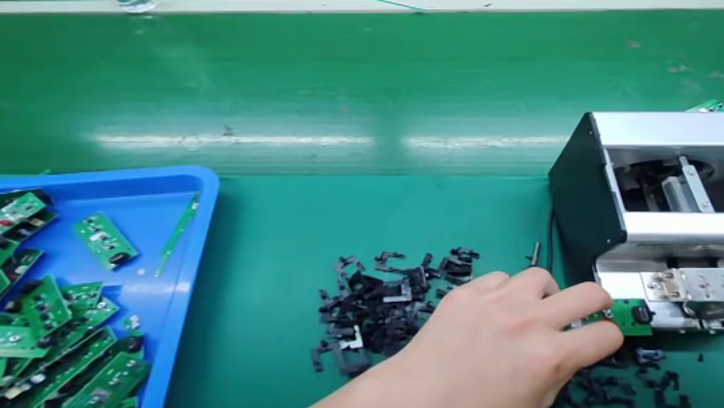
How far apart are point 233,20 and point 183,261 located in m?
0.536

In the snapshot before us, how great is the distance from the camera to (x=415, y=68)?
542 mm

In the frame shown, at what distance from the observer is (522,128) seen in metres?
0.457

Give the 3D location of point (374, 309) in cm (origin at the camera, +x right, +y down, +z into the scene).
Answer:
(1.3, 11.1, 37.0)

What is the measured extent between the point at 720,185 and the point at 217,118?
536mm

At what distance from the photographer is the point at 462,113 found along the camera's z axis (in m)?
0.483

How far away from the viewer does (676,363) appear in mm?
319

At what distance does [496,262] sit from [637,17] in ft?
1.849

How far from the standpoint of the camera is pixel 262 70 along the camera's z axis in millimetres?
579

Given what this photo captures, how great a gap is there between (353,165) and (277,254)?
5.44 inches

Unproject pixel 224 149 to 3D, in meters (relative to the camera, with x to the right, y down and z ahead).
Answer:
(-0.153, -0.085, 0.508)

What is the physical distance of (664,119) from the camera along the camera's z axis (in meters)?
0.255

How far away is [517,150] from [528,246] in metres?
0.142

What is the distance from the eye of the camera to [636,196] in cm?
34.7

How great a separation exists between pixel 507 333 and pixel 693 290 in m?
0.136

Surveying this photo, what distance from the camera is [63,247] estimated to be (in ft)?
1.506

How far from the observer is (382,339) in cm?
36.3

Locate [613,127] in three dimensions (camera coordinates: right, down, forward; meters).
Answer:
(0.174, -0.069, 0.262)
